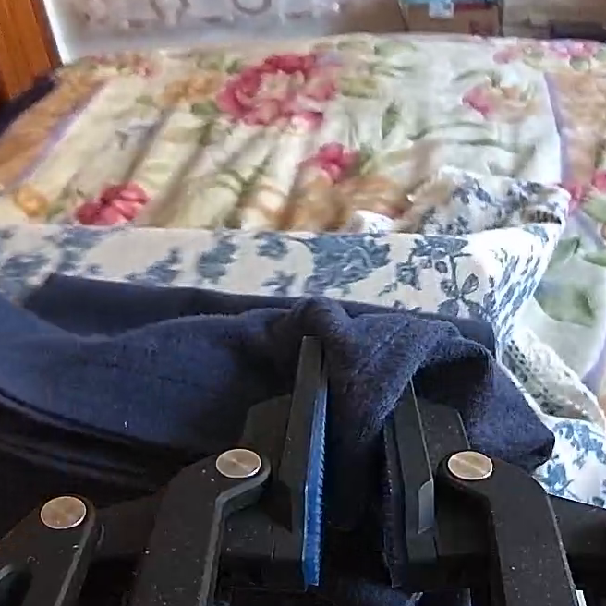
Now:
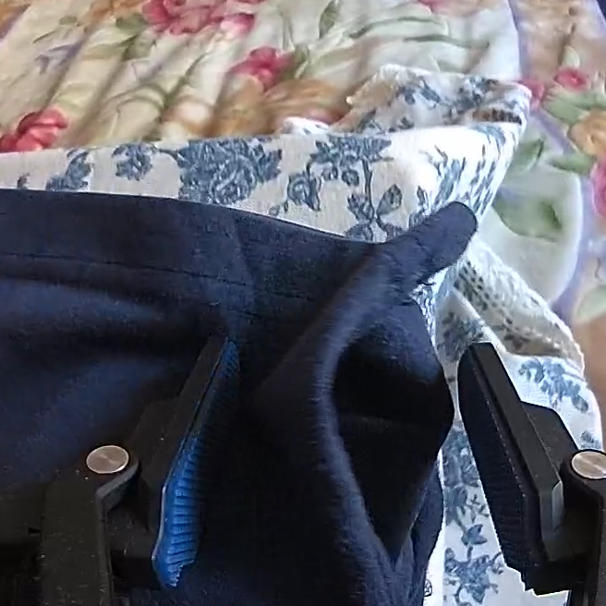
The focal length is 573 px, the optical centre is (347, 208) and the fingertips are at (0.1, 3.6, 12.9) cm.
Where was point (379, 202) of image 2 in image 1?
[462, 285]
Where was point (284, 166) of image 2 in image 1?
[392, 257]
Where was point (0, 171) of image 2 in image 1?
[151, 244]
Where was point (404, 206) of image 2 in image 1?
[480, 288]
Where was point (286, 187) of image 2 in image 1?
[395, 272]
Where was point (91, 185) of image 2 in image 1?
[238, 262]
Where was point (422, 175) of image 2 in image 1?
[491, 267]
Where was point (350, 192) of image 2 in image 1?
[441, 277]
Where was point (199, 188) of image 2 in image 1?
[329, 270]
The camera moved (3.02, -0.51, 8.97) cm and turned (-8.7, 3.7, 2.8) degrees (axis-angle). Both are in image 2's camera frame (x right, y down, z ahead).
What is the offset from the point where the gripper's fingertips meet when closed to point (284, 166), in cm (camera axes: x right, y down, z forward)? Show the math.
Same point in image 1: (392, 257)
Lens distortion: small
Without the rotation = (392, 257) rotated by (8.7, -3.7, -2.8) degrees = (355, 168)
Parallax in x = 355 - 284 = 71 px
Pixels from centre = 355 - 347 = 8 px
Depth = (focal length * move right - pixels from centre * move ahead) / parallax = (573 * 3.02 - 8 * 8.97) / 71 = (1730.46 - 71.76) / 71 = 1658.7 / 71 = 23.4 cm
Right of the camera = (x - centre x) * depth / focal length = (284 - 347) * 23.4 / 573 = -2.6 cm
Down from the camera = (y - centre y) * depth / focal length = (166 - 208) * 23.4 / 573 = -1.7 cm
Offset = (right, down, depth) - fingertips = (-2.6, -1.7, 23.4) - (0.1, 3.6, 12.9) = (-2.7, -5.3, 10.5) cm
Would closing now pinch that exact spot? no
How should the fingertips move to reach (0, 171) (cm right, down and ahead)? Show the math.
Same point in image 1: (151, 244)
Lens distortion: too large to triangulate
Estimated depth ~ 25.0 cm
Right of the camera ~ -17.5 cm
Down from the camera ~ -1.8 cm
Offset = (right, down, depth) - fingertips = (-17.5, -1.8, 25.0) - (0.1, 3.6, 12.9) = (-17.6, -5.4, 12.1) cm
Would closing now pinch that exact spot? no
